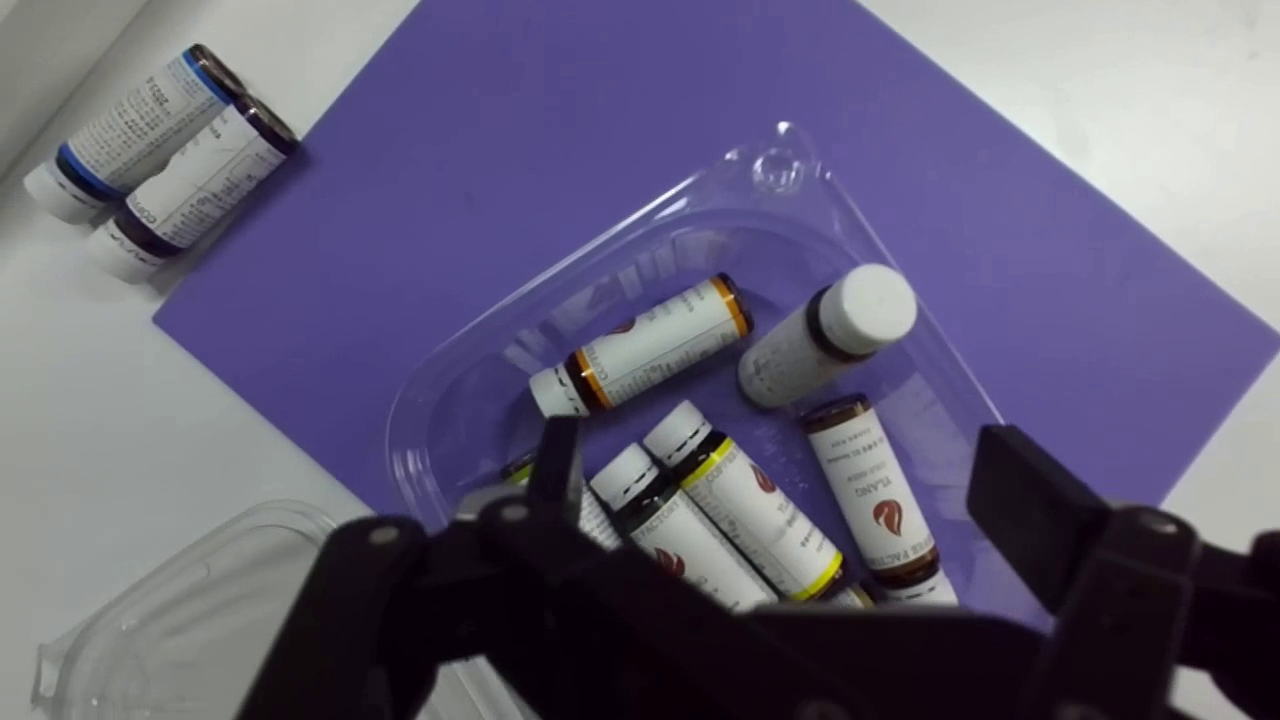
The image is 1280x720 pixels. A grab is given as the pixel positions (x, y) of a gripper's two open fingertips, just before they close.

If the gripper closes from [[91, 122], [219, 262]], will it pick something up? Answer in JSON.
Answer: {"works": true}

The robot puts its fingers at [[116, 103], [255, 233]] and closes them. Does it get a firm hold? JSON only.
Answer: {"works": true}

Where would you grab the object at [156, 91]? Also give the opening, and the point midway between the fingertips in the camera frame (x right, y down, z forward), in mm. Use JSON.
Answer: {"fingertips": [[83, 248], [259, 78]], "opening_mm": 90, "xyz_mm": [-174, -74, 271]}

